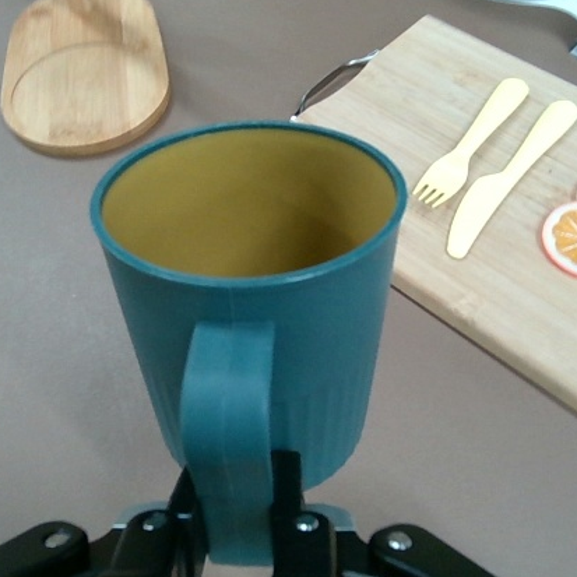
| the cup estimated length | 10.5 centimeters |
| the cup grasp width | 6.5 centimeters |
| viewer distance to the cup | 16.8 centimeters |
